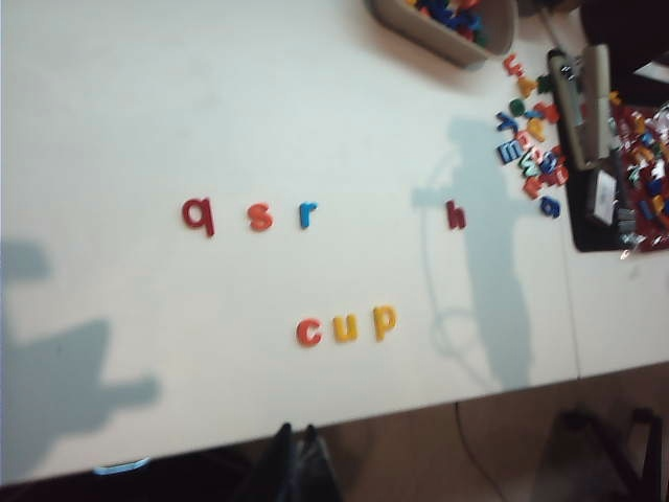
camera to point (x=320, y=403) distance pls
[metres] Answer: Approx. 0.425 metres
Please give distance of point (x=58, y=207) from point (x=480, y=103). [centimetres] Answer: Approx. 47.2 centimetres
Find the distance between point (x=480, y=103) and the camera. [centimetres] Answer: Approx. 58.8 centimetres
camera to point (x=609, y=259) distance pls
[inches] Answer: Approx. 26.4 inches
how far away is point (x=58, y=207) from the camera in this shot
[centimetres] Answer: Approx. 35.0 centimetres
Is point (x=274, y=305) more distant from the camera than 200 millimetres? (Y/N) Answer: Y
